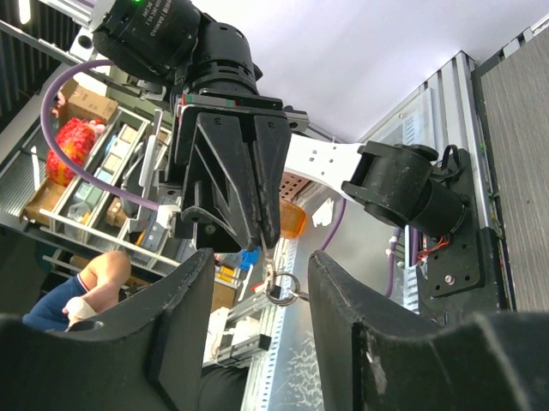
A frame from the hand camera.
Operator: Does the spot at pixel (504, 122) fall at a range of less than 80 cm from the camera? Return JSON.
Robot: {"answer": true}
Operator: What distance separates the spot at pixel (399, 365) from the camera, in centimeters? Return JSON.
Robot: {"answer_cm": 4.9}
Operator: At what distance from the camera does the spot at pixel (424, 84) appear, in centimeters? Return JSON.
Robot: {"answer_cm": 67.3}
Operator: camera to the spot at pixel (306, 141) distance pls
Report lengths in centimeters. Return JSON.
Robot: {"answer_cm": 47.7}
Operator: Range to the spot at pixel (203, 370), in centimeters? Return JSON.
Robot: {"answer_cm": 97.6}
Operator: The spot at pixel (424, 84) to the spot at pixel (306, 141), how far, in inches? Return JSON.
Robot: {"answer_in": 13.0}
